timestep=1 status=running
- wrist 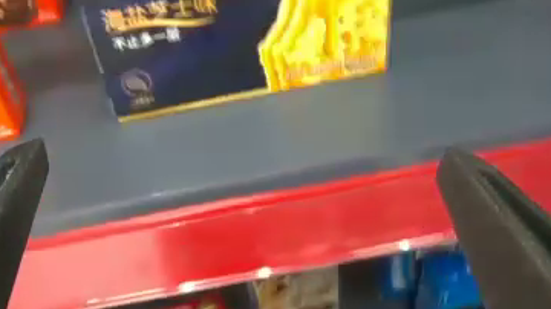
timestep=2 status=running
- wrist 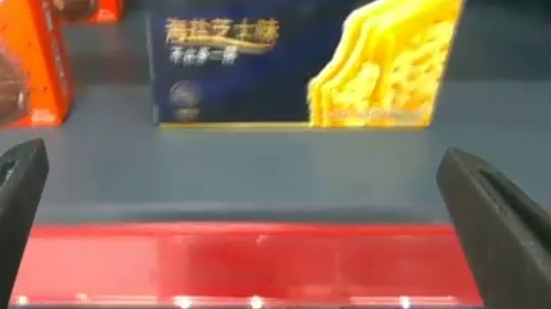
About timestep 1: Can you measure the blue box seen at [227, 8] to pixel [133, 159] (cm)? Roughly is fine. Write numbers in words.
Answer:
Nine centimetres.
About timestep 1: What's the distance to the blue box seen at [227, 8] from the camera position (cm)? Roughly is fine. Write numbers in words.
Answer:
Twenty-six centimetres.
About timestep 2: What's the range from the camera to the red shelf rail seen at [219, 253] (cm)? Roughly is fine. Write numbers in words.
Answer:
Twenty-three centimetres.
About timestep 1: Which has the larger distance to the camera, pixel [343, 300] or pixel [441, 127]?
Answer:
Pixel [343, 300].
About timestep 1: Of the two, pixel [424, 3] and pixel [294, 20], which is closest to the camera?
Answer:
Pixel [294, 20].
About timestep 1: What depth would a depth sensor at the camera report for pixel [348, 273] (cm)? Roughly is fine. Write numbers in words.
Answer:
Sixty-six centimetres.
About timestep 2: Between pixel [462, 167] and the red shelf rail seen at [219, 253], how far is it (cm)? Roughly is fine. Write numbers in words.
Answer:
Fourteen centimetres.
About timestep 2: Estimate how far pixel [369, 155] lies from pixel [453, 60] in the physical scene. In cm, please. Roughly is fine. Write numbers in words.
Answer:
Fifteen centimetres.
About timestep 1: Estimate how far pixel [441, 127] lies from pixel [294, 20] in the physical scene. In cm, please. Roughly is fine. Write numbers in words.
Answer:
Nine centimetres.
